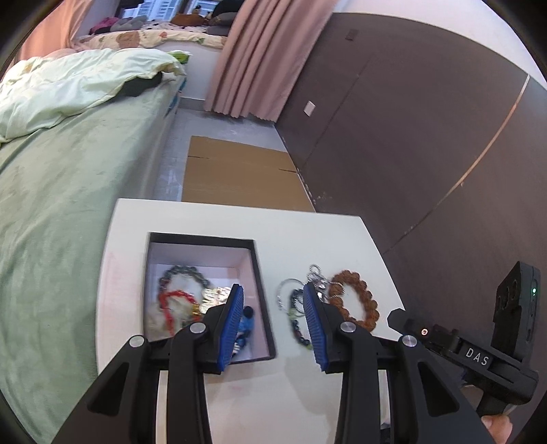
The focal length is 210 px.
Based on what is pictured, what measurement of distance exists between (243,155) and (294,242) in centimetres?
106.6

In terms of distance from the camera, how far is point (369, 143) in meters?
0.801

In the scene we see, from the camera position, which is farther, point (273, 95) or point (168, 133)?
point (273, 95)

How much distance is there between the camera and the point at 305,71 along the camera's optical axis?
1236 millimetres

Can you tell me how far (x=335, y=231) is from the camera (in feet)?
1.213

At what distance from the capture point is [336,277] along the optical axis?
0.938ft

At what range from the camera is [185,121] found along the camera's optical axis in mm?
1260

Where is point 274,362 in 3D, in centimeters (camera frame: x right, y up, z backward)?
(0.1, -13.9, -19.8)

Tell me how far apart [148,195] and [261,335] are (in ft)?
1.947

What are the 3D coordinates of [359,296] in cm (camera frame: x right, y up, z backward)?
(13.4, -9.8, -29.9)

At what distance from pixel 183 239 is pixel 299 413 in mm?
223

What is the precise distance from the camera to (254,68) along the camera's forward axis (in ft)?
3.726

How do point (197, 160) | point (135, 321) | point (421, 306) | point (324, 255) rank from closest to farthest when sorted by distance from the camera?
point (135, 321), point (324, 255), point (421, 306), point (197, 160)

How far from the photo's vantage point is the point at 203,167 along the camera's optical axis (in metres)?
1.028

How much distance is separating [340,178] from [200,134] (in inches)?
36.55

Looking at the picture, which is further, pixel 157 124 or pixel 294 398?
pixel 157 124

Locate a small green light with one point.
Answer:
(534, 291)

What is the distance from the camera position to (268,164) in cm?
126.1
